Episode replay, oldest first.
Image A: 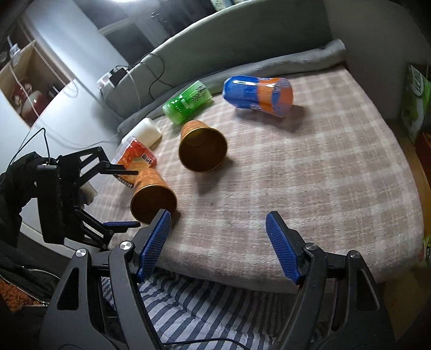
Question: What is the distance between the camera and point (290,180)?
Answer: 0.187 m

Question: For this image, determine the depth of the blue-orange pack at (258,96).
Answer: 0.233 m

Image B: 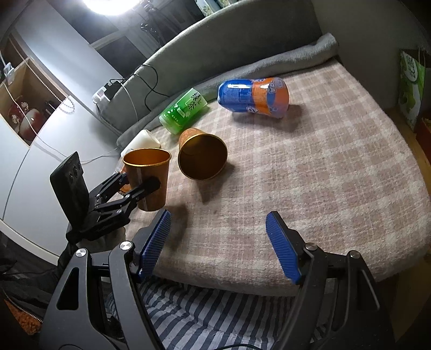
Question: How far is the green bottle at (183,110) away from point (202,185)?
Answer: 0.213 m

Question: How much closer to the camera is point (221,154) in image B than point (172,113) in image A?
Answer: 0.119 m

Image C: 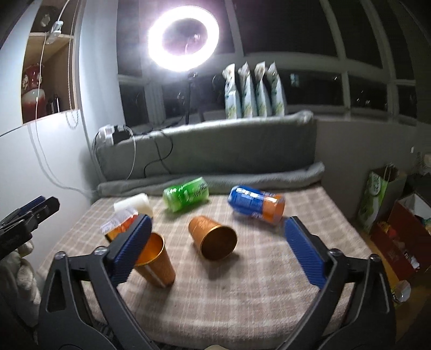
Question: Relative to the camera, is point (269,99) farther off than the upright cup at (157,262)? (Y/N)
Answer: Y

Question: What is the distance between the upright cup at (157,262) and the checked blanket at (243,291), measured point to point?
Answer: 0.135 m

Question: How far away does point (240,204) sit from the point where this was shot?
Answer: 0.361 m

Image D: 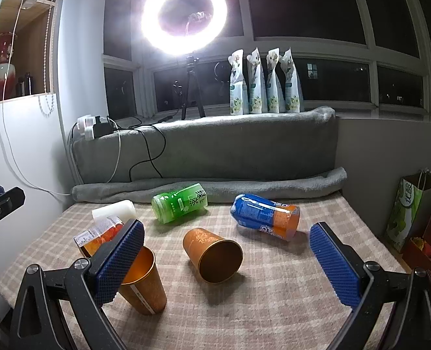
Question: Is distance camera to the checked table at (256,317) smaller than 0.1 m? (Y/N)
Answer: N

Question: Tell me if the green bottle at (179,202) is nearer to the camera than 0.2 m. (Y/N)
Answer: N

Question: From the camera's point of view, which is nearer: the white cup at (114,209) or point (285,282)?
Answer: point (285,282)

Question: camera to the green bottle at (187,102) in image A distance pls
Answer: 0.378 m

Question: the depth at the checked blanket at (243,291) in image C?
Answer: 0.204 m

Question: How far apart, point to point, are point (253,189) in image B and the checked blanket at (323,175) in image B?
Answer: 0.090 m

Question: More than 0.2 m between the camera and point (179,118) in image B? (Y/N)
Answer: Y

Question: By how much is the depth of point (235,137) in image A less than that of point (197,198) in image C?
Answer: 0.174 m

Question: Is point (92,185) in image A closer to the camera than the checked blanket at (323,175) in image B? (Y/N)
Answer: N

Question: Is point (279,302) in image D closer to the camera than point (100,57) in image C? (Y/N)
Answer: Y

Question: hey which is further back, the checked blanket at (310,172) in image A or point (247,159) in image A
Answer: point (247,159) in image A

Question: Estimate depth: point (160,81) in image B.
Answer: 0.437 m

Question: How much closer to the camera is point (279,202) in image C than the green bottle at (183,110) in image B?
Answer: 0.063 m

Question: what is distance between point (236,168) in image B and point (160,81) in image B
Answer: 0.391 m

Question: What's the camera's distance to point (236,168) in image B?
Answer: 0.242 m

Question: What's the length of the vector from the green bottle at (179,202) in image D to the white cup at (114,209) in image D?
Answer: 0.146 m

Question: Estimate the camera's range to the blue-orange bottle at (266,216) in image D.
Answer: 0.338 m

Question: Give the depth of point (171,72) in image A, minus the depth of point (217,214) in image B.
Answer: 0.214 m

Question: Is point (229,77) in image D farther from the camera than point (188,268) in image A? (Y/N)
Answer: Y

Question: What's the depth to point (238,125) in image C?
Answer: 0.476 m

